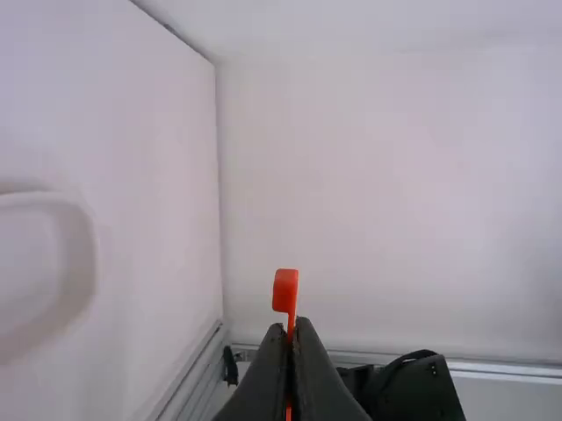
The surface at <127, 161> and the surface at <287, 259> sit about 53 centimetres from each other.
The surface at <329, 235> lies at roughly 91 centimetres from the camera.
Judging by eye, the surface at <287, 259> is 93 centimetres from the camera.
The surface at <315, 312> is at a depth of 94 centimetres.
The distance from the camera to the surface at <128, 29> comes out to 50 centimetres.
Out of the surface at <127, 161> and the surface at <231, 67>, the one further from the camera is the surface at <231, 67>.
